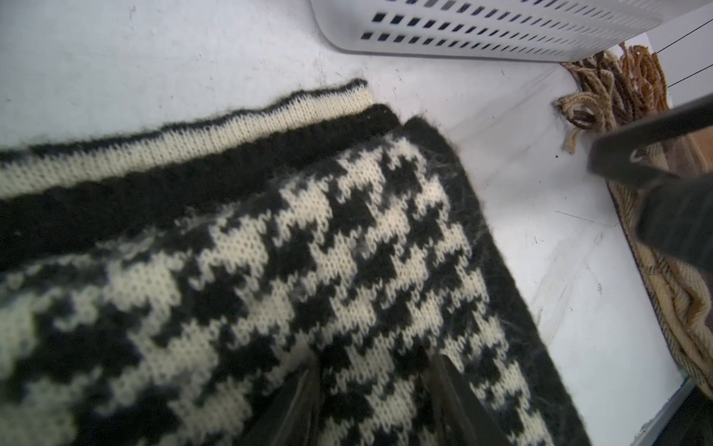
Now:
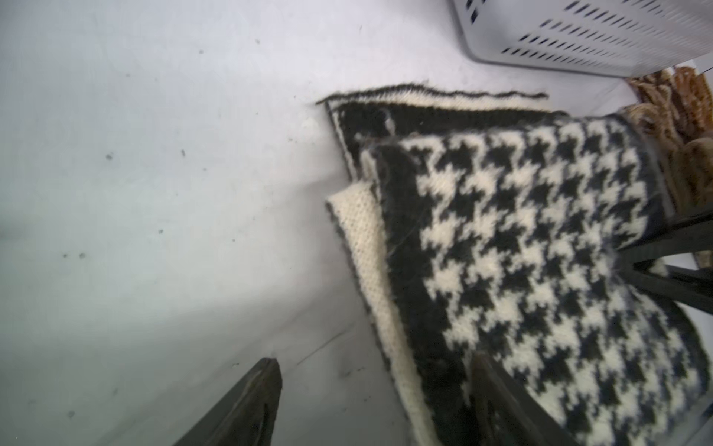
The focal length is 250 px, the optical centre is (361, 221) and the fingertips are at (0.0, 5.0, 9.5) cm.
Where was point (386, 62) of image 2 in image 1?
[178, 60]
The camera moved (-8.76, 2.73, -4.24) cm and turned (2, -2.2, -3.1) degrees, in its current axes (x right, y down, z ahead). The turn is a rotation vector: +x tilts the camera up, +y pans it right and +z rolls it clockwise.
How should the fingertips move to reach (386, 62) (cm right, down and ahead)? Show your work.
In image 1: (178, 60)
Lens distortion: small
With the camera's turn undone = (178, 60) rotated by (-2, 2.2, 3.1) degrees = (204, 67)
Disparity in x = 204 - 386 = -182 px
Pixels from centre = 204 - 361 = -157 px
Depth = (focal length * move right - pixels from centre * move ahead) / disparity = (250 * (-8.76) - (-157) * (-4.24)) / (-182) = (-2190 - 665.68) / (-182) = -2855.68 / (-182) = 15.7 cm
Right of the camera: about 1.5 cm
Down from the camera: about -9.4 cm
From the fingertips = (right, down, depth) - fingertips = (1.5, -9.4, 15.7) - (0.0, 5.0, 9.5) = (1.5, -14.4, 6.2) cm
Between the fingers? no
